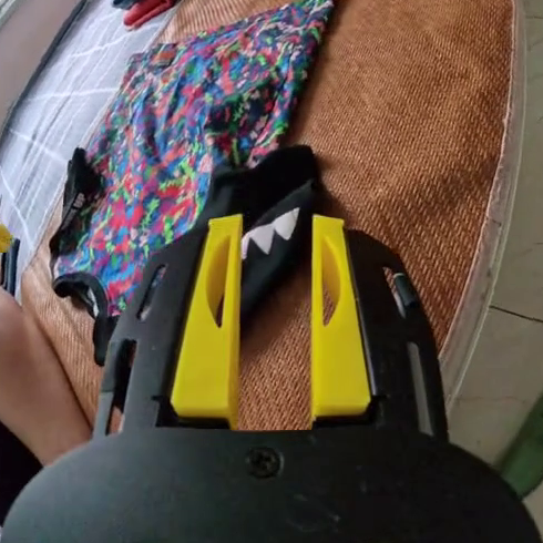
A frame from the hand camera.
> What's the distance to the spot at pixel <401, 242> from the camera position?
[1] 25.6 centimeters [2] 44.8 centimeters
1
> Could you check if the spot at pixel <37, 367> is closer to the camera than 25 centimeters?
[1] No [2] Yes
1
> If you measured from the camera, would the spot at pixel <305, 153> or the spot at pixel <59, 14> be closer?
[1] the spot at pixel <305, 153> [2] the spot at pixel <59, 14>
1
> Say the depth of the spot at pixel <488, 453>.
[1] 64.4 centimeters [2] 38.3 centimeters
1
